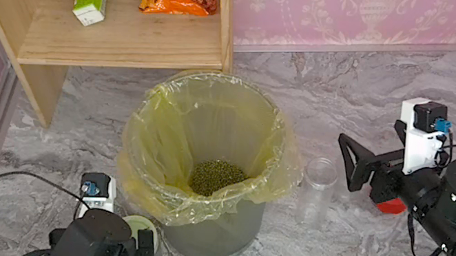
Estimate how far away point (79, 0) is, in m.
0.954
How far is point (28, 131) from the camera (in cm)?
108.4
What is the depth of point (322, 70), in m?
1.194
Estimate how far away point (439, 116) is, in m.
0.606
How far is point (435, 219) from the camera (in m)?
0.605
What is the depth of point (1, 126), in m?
1.118
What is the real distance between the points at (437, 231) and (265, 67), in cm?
65.9
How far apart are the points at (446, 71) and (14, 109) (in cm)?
98.6
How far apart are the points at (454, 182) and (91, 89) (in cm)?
83.1
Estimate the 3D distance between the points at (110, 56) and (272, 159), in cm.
37.6
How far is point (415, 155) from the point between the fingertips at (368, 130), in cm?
11.0
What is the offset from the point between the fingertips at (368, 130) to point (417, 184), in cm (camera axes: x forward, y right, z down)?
-10.2, 3.3, 6.1
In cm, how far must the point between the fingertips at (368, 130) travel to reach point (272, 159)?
14.7
